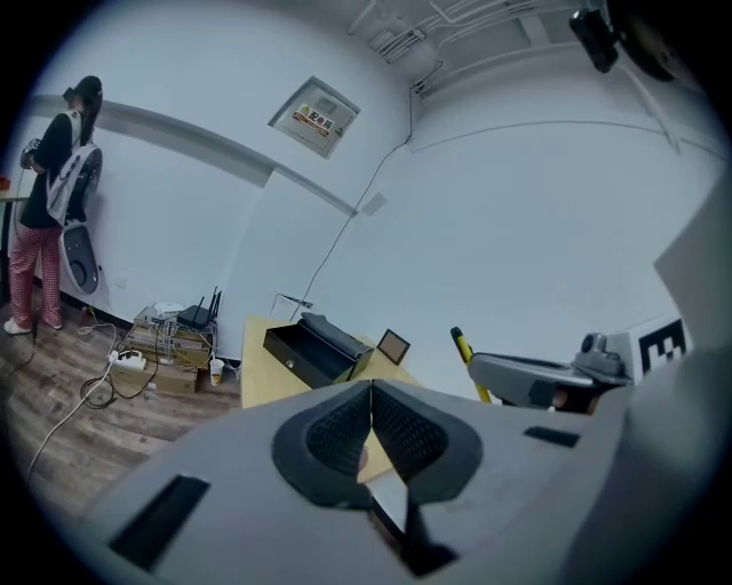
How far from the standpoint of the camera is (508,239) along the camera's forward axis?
1.745ft

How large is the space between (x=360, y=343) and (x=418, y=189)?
97.2cm

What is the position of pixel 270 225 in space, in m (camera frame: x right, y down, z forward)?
(-0.630, -0.435, 0.998)

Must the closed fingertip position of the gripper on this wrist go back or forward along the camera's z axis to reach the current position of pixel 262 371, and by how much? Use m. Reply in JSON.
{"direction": "forward", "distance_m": 0.242}

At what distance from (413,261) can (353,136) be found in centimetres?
107.2

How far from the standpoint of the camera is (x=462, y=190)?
2.392 ft

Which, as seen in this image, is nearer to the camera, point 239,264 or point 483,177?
point 483,177

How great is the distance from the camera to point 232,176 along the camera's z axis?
841 millimetres

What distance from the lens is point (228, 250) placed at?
96.6 centimetres

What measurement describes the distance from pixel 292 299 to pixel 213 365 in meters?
0.688

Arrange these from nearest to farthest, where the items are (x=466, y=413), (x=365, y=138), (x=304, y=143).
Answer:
(x=466, y=413) < (x=304, y=143) < (x=365, y=138)

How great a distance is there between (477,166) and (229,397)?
1.959m

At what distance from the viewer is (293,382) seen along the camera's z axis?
0.371m

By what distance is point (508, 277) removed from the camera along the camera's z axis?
20.02 inches

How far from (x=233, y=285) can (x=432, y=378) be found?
4.095 ft

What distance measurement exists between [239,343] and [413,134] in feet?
7.269

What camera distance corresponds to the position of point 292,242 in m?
1.108

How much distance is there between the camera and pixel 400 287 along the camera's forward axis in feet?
2.820

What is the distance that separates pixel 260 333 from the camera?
495 mm

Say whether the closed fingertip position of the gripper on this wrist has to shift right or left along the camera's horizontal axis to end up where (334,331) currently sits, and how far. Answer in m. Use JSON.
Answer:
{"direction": "left", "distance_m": 0.119}

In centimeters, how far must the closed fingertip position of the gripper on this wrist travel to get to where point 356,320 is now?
93.5

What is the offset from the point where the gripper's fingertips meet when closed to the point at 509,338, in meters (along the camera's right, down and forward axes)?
(0.453, 0.098, 0.348)

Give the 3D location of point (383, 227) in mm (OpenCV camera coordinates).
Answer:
(109, -427, 1100)

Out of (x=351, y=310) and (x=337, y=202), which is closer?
(x=351, y=310)

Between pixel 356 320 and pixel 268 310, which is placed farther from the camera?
pixel 268 310

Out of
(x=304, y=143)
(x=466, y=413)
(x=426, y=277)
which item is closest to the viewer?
(x=466, y=413)

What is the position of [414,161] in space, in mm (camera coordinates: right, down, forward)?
(348, -963, 1069)
